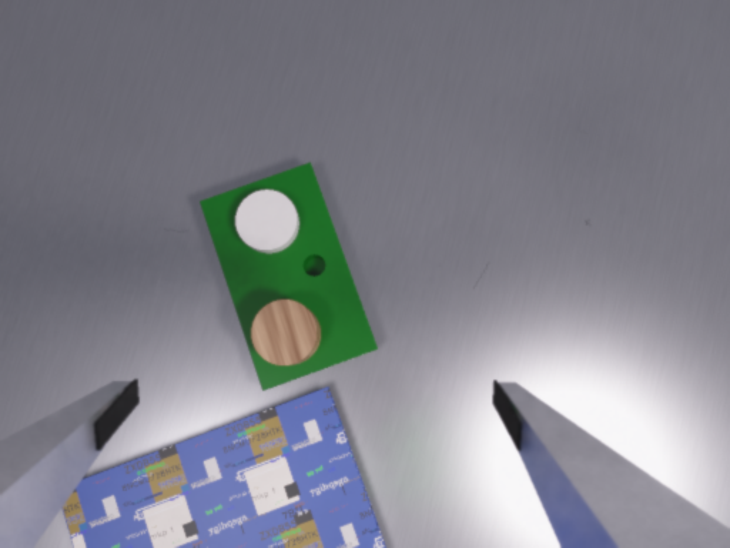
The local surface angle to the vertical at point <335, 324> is 90°.
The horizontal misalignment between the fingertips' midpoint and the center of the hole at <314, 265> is 2 in.
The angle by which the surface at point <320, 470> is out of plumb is 90°.
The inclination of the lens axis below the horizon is 82°.
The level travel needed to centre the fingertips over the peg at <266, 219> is 3 in.
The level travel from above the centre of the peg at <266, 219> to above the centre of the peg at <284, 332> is 2 in.
